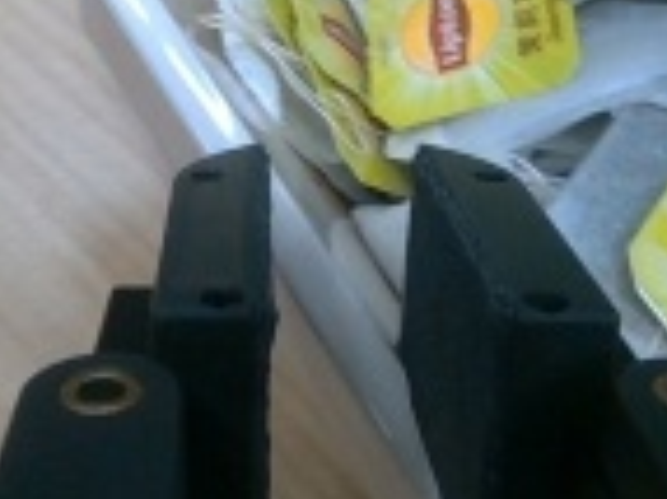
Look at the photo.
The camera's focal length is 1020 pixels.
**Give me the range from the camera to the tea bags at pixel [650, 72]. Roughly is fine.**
15 centimeters

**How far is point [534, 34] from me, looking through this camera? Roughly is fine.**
15 centimeters

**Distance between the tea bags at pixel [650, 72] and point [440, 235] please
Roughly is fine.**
8 centimeters

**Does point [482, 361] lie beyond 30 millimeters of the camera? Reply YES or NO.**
YES

